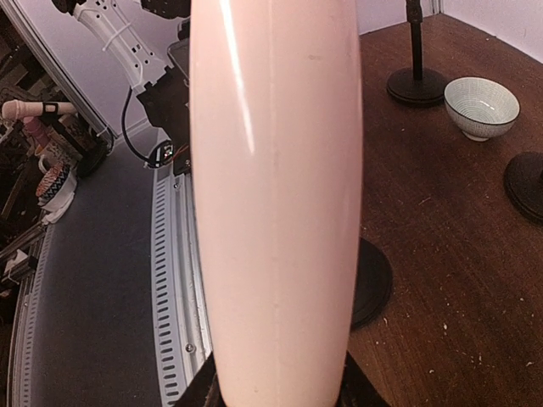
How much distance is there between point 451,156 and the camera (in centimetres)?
33.2

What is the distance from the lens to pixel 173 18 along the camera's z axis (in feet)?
0.796

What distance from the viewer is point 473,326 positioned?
213 millimetres

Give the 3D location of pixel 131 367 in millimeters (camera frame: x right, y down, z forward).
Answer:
(-186, 214, 296)

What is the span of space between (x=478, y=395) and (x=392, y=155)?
308 millimetres

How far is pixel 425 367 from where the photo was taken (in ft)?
0.686

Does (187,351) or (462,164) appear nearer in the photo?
(187,351)

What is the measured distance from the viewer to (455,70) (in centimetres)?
43.4

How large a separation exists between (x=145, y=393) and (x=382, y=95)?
1.854 feet

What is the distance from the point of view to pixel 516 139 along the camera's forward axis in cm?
30.8

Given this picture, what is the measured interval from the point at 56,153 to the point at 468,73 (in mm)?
1015

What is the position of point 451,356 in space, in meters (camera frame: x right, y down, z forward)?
(0.163, 0.143, 0.205)

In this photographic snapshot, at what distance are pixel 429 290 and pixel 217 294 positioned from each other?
0.874 feet

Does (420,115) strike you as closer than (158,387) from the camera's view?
No

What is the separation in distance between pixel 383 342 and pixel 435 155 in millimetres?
248

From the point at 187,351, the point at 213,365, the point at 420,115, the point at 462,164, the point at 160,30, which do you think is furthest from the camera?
the point at 160,30

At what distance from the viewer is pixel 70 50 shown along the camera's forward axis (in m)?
0.498

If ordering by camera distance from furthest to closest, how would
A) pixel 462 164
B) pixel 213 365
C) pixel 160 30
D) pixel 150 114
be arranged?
1. pixel 160 30
2. pixel 150 114
3. pixel 462 164
4. pixel 213 365

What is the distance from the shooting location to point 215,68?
0.152ft

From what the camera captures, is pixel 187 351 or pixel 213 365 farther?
pixel 187 351

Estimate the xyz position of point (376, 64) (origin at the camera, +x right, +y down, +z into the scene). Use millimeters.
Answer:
(204, -279, 515)

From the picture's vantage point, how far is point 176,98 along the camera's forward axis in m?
0.455

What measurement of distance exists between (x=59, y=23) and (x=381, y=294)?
31.61 inches
